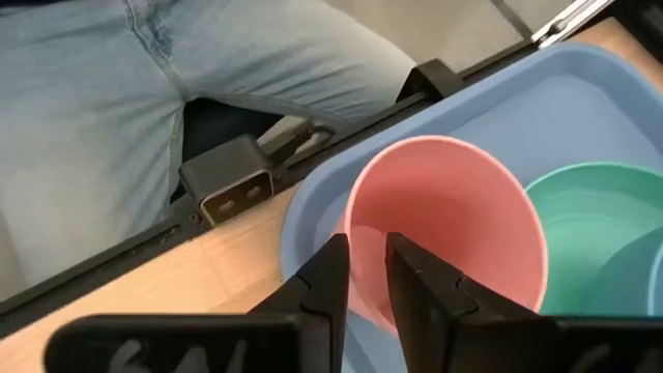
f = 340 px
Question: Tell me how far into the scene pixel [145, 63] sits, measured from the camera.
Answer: 0.480 metres.

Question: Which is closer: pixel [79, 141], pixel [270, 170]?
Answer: Pixel [270, 170].

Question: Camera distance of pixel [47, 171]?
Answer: 0.408 metres.

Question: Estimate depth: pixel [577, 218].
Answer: 0.245 metres.

